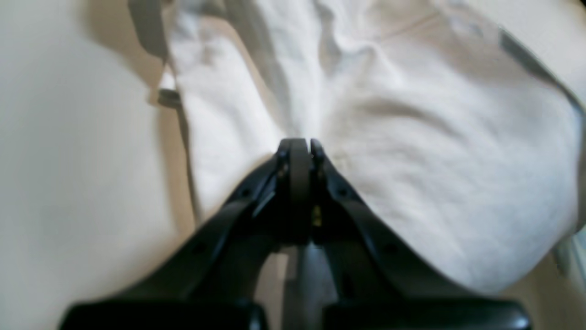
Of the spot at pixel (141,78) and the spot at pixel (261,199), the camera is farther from the spot at pixel (141,78).
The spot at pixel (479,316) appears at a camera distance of 0.039 m.
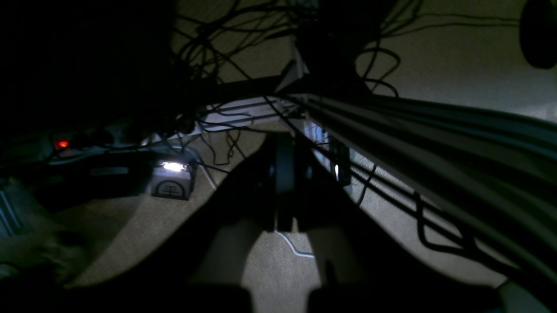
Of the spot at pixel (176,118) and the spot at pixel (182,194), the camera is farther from the spot at pixel (182,194).
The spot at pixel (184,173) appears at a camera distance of 0.520 m.
